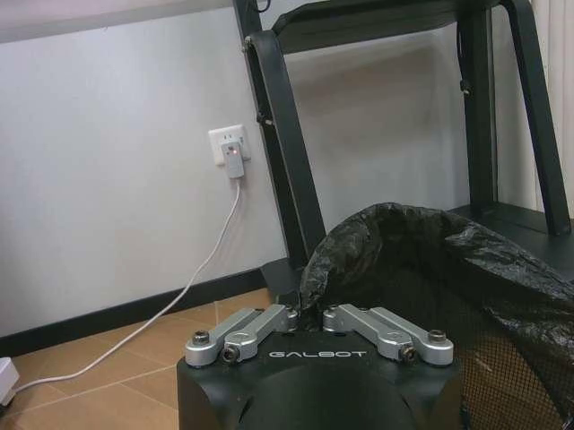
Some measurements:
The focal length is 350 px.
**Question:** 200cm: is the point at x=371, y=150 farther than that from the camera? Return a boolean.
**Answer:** false

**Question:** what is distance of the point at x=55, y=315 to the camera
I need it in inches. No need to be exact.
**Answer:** approx. 34in

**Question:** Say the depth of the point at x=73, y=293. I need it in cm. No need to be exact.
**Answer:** approx. 87cm

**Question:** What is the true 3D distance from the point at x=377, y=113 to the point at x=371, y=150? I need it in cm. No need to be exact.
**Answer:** approx. 10cm

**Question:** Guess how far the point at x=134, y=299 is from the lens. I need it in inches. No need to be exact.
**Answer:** approx. 36in

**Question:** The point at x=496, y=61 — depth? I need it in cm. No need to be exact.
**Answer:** approx. 89cm

